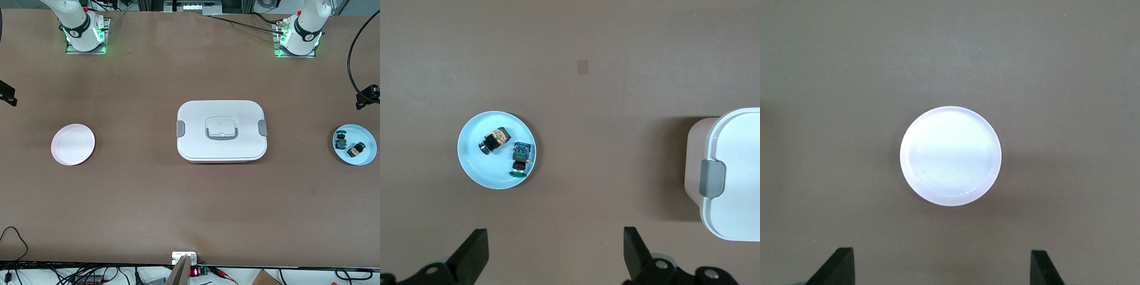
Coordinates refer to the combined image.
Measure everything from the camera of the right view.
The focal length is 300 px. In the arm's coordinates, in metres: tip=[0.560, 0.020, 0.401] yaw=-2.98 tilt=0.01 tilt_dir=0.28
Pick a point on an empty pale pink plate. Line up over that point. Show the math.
Empty pale pink plate: pixel (951, 156)
Spot straight below the gripper: (960, 155)
Error right in the image ≈ -0.015 m
Error up in the image ≈ -0.002 m
Image right, in the arm's axes = (cos(yaw), sin(yaw)) = (cos(-2.98), sin(-2.98)) = (-0.987, -0.161)
Image up, in the arm's axes = (-sin(yaw), cos(yaw)) = (0.161, -0.987)
Move = error right × image right + error up × image up = -0.015 × (-0.987, -0.161) + (-0.002) × (0.161, -0.987) = (0.014, 0.004) m
Goal = tip + move = (0.560, 0.020) + (0.014, 0.004) = (0.574, 0.024) m
Distance to move = √(0.014² + 0.004²) = 0.015 m
Lined up to begin with (within 0.02 m)? 0.015 < 0.02, so yes
